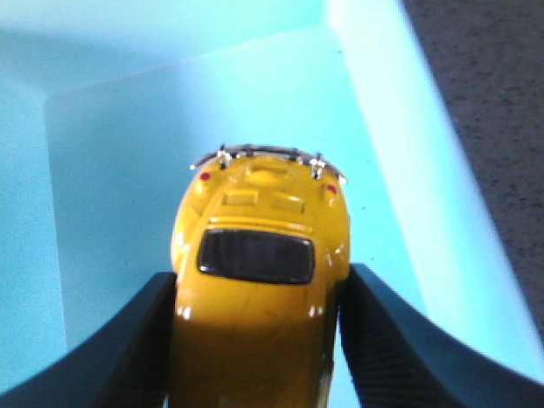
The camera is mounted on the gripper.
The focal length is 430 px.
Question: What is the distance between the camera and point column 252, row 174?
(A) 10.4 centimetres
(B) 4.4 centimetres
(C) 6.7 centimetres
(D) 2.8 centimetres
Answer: A

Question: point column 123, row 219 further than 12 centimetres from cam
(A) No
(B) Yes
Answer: B

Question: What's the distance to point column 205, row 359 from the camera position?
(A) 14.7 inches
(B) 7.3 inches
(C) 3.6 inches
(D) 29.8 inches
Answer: C

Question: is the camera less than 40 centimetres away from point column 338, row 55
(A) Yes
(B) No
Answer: A

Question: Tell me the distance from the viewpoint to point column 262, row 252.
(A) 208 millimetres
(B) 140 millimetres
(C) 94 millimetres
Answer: C

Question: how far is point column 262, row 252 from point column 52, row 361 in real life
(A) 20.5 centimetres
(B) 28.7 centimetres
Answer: A

